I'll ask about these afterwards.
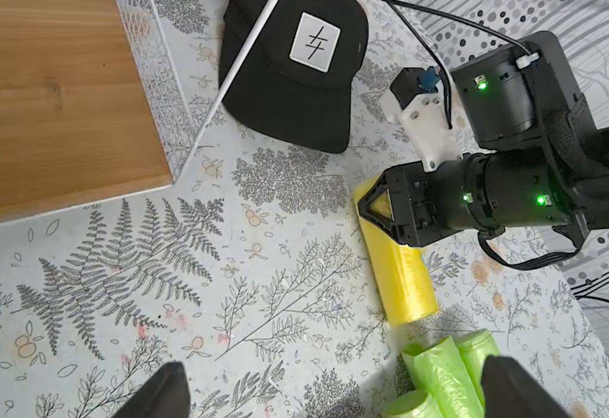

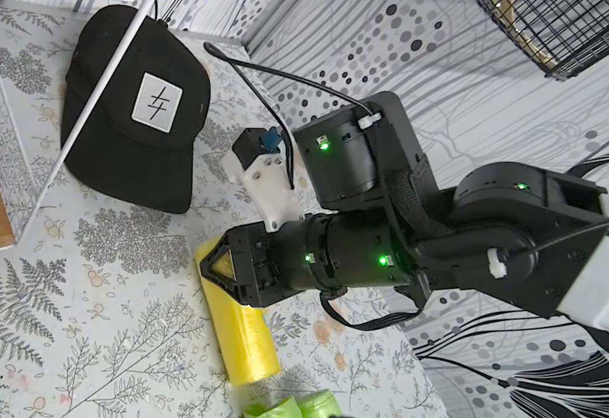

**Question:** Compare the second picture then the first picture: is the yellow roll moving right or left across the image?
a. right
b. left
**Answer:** a. right

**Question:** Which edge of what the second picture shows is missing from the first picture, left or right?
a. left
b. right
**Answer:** b. right

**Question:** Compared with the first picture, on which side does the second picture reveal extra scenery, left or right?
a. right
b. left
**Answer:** a. right

